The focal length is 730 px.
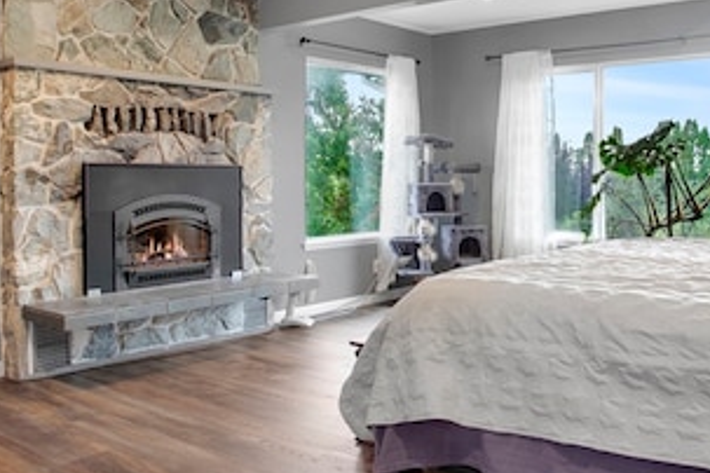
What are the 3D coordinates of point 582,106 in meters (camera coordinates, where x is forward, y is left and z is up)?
(6.47, -2.09, 1.19)

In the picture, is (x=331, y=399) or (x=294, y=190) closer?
(x=331, y=399)

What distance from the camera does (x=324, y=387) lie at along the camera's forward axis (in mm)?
3994

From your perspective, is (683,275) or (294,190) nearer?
(683,275)

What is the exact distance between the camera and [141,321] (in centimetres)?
488

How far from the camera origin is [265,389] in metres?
3.98

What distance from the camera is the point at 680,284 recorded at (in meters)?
2.22

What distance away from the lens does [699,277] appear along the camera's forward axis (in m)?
2.38

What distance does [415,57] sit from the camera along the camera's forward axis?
22.8ft

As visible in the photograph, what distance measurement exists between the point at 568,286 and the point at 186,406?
223cm

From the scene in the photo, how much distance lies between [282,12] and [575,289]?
382cm

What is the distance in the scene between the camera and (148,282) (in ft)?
16.2

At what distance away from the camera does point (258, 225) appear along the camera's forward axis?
556cm

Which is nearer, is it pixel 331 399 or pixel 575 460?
pixel 575 460

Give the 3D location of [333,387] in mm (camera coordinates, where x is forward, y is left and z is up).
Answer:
(3983, 95, -790)

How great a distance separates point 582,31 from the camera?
20.2ft

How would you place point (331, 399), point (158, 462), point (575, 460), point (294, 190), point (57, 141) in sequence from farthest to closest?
point (294, 190) → point (57, 141) → point (331, 399) → point (158, 462) → point (575, 460)

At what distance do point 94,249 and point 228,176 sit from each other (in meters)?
1.07

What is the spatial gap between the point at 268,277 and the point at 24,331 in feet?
5.34

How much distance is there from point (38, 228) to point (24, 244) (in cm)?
12

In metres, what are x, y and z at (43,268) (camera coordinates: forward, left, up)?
(4.46, 1.77, -0.17)

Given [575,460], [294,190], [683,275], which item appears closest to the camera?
[575,460]

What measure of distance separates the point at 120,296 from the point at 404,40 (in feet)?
11.9
